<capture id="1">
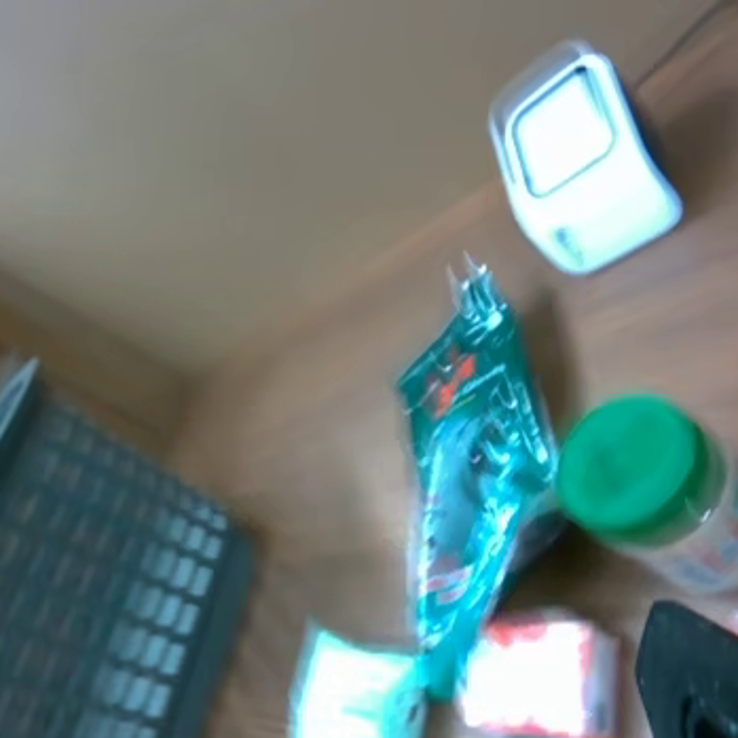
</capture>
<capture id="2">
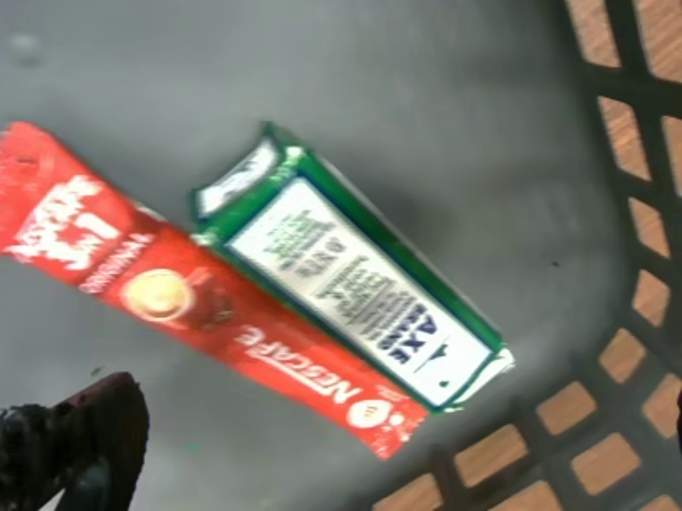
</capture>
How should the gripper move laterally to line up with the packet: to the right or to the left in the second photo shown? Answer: left
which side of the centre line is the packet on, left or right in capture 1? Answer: right
